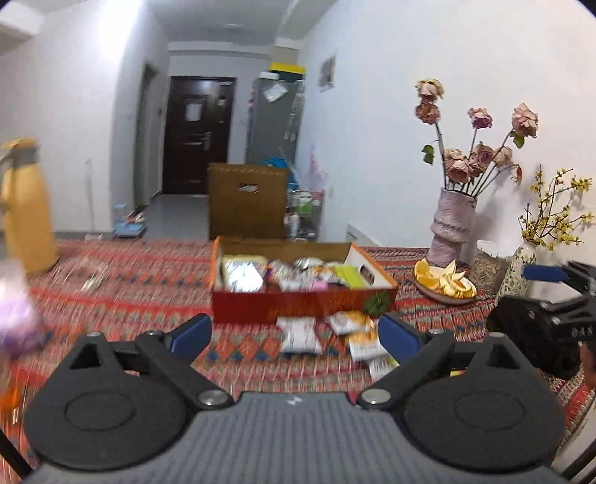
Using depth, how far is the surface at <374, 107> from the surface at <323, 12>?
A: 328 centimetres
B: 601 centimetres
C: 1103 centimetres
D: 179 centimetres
D
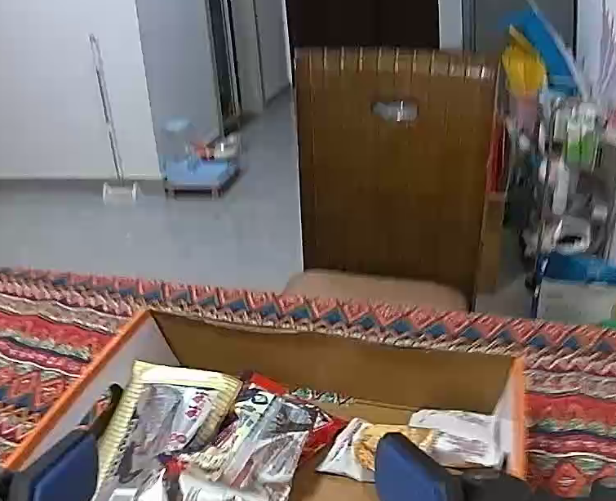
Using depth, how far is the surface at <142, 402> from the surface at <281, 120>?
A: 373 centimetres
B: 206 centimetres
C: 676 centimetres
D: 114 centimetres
A
